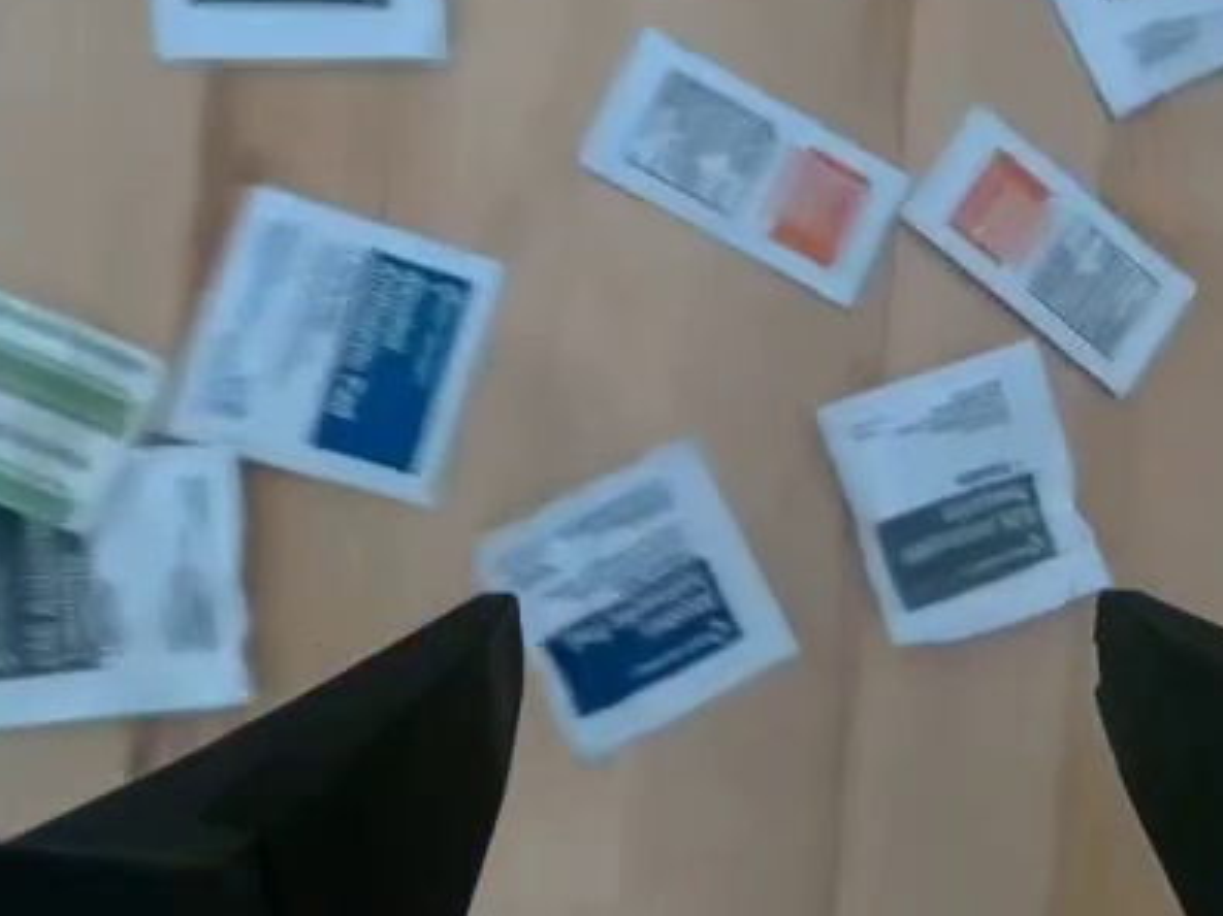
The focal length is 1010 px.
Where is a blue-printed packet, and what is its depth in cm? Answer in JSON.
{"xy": [626, 567], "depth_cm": 19.8}
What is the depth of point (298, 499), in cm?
18.8
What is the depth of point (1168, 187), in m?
0.222
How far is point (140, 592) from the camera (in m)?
0.182
